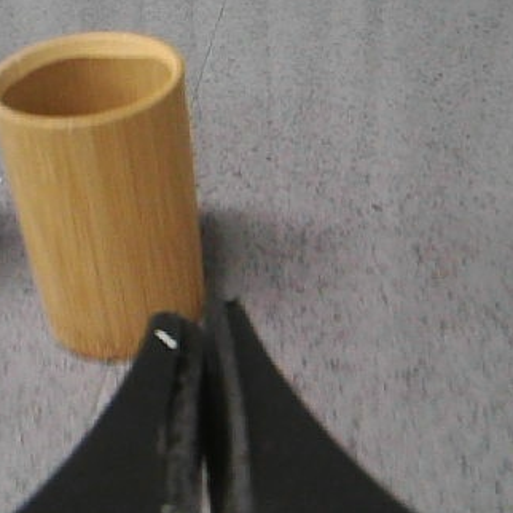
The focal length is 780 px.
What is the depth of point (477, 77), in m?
0.54
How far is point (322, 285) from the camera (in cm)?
38.9
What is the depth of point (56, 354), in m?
0.37
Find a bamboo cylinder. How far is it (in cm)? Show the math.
Pixel: (96, 166)
Edges: (20, 216), (191, 170)
Span in the image = √((191 − 20)² + (216 − 170)²) = 177 px
True span ≈ 7.4 cm
Distance = focal length × true span / span in the image = 780 × 7.4 / 177 = 32.6 cm
